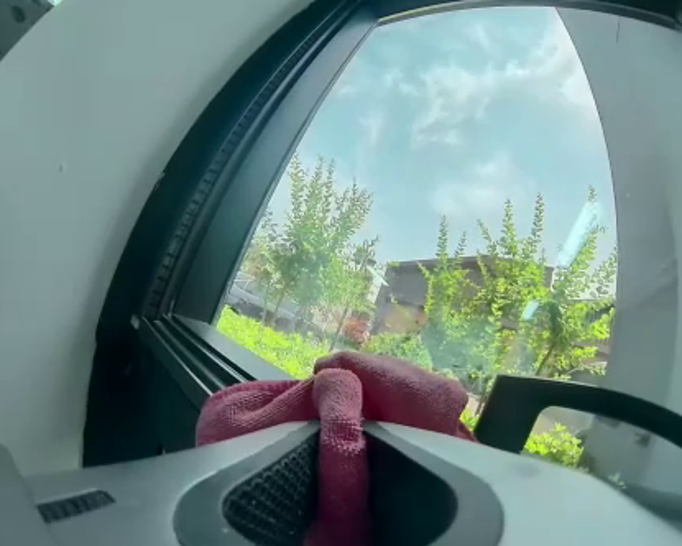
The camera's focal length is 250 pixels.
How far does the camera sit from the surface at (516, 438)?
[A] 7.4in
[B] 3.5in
B
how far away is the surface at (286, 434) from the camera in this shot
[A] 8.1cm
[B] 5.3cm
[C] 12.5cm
A
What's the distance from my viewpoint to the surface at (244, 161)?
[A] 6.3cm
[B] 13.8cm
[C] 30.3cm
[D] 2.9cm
C
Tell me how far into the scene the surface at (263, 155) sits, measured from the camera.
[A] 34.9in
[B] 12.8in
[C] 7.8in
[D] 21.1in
B
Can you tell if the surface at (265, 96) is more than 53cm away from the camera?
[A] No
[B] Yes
A
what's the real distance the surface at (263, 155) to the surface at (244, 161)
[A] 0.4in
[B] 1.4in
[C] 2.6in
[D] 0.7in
B
